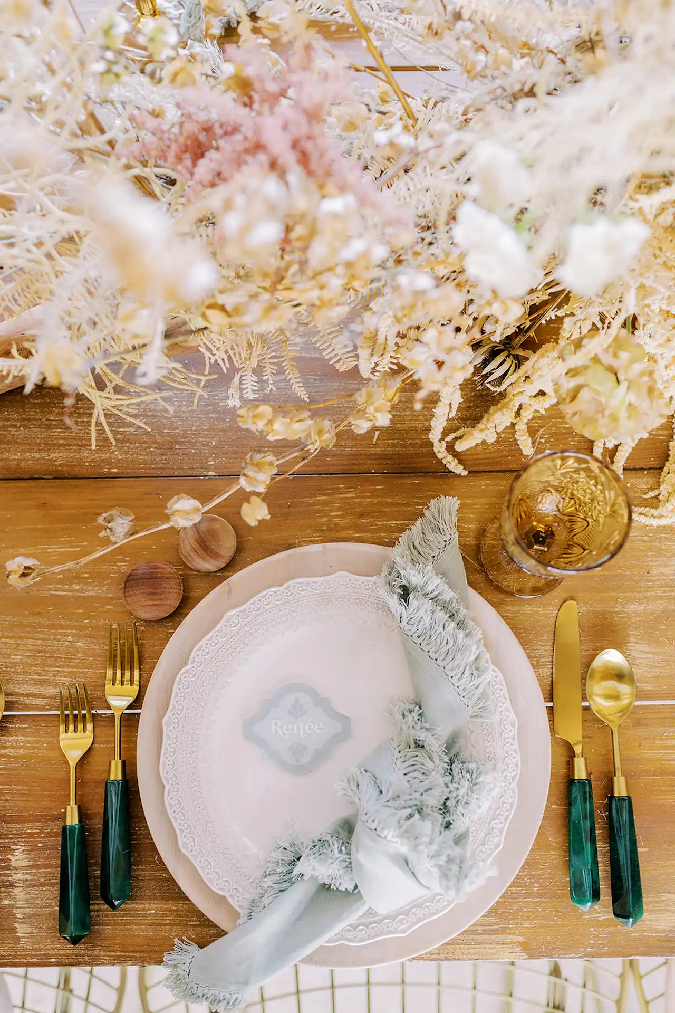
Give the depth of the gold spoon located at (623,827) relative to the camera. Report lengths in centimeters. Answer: 66.3 centimeters
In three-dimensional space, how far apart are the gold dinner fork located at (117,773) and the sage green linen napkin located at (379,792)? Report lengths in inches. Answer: 8.1 inches
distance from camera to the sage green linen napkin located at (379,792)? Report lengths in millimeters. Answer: 597 millimeters
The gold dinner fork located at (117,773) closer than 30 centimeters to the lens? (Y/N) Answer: N
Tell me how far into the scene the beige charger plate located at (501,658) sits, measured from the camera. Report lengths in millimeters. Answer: 667 millimeters
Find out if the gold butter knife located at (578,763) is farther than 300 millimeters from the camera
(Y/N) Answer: Y
